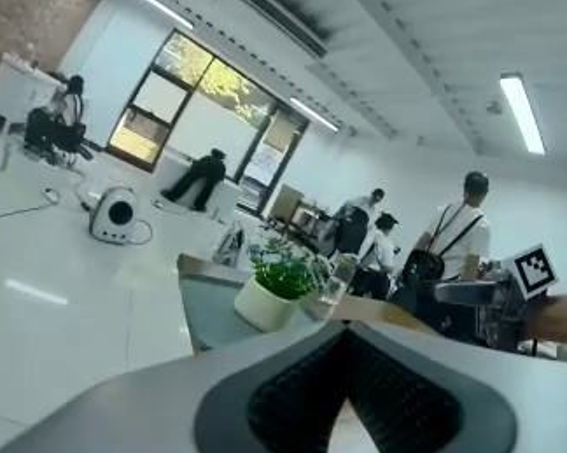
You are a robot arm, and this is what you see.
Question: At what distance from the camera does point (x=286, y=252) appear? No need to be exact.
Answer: 0.5 meters.

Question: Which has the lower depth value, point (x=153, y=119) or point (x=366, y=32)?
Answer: Point (x=366, y=32).

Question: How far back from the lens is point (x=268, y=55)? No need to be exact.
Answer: 4.3 meters.

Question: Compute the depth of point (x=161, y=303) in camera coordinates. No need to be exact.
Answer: 1.8 meters.

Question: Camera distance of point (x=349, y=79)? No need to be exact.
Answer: 3.7 meters.

